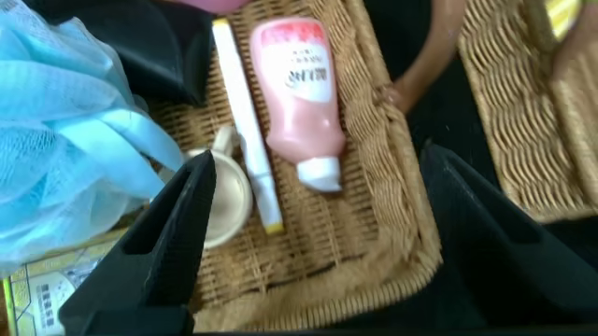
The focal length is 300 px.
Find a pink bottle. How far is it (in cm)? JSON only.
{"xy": [297, 89], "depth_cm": 19.0}
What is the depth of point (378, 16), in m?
0.245
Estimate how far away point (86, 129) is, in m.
0.129
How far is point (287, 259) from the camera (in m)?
0.205
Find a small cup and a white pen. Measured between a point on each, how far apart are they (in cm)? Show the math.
Small cup: at (224, 190), depth: about 18.0 cm
White pen: at (245, 121), depth: about 20.5 cm
Offset across the image: about 4.6 cm
Depth offset = 20.5 - 18.0 = 2.5 cm
Total distance = sqrt(offset across the image^2 + depth offset^2) = sqrt(4.6^2 + 2.5^2) = 5.2 cm
